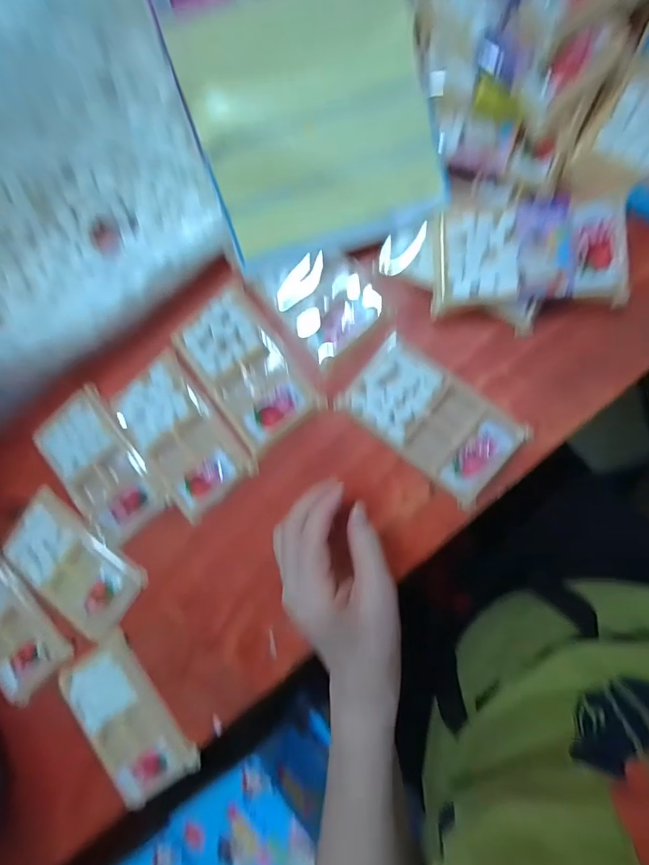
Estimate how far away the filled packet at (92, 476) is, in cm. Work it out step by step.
Opposite edges: (60, 408), (142, 529)
True size ≈ 13.7 cm
Size in pixels = √((142 − 60)² + (529 − 408)²) = 146 px
Focal length ≈ 410 px
Distance from the camera = focal length × true size ÷ size in pixels = 410 × 13.7 ÷ 146 = 38.5 cm
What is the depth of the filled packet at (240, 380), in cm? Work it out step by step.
Opposite edges: (200, 308), (289, 430)
True size ≈ 13.1 cm
Size in pixels = √((289 − 200)² + (430 − 308)²) = 151 px
Distance from the camera = focal length × true size ÷ size in pixels = 410 × 13.1 ÷ 151 = 35.6 cm
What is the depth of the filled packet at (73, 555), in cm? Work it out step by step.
Opposite edges: (17, 521), (124, 615)
True size ≈ 13.3 cm
Size in pixels = √((124 − 17)² + (615 − 521)²) = 142 px
Distance from the camera = focal length × true size ÷ size in pixels = 410 × 13.3 ÷ 142 = 38.4 cm
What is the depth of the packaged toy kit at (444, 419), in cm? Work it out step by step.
Opposite edges: (365, 364), (500, 471)
True size ≈ 13.9 cm
Size in pixels = √((500 − 365)² + (471 − 364)²) = 172 px
Distance from the camera = focal length × true size ÷ size in pixels = 410 × 13.9 ÷ 172 = 33.1 cm
